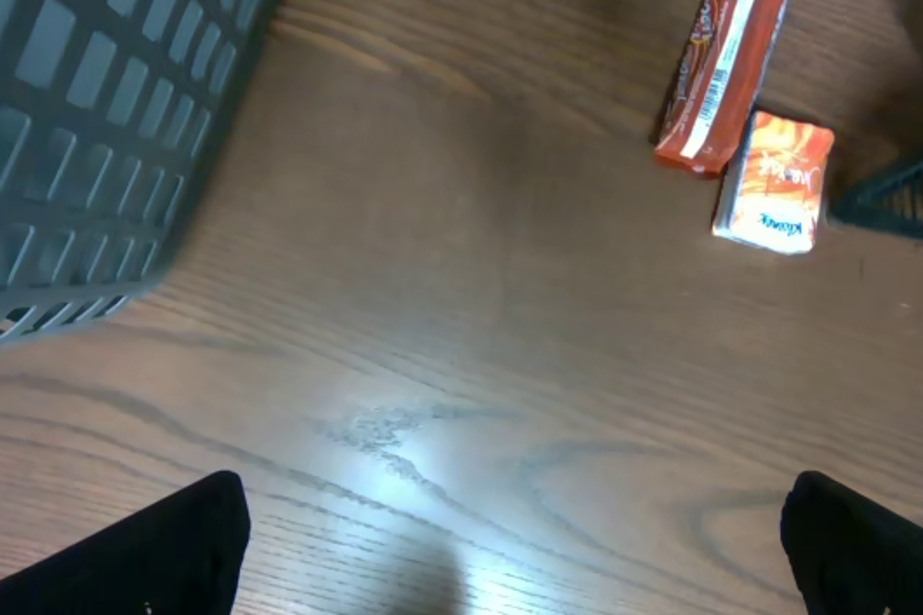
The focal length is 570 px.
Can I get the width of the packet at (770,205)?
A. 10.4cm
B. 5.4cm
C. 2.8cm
B

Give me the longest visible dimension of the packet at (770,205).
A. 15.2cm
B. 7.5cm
B

